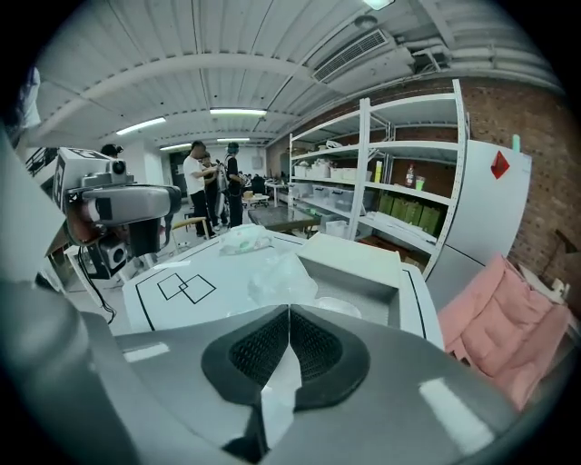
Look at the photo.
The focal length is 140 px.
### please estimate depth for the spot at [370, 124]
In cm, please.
About 143.8 cm

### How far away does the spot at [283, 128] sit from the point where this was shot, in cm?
About 431.4 cm

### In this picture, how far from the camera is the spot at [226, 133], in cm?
About 428.3 cm

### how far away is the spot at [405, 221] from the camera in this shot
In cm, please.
About 123.0 cm

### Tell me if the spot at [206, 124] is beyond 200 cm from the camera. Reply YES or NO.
YES

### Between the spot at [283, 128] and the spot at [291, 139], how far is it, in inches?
About 98.1 in

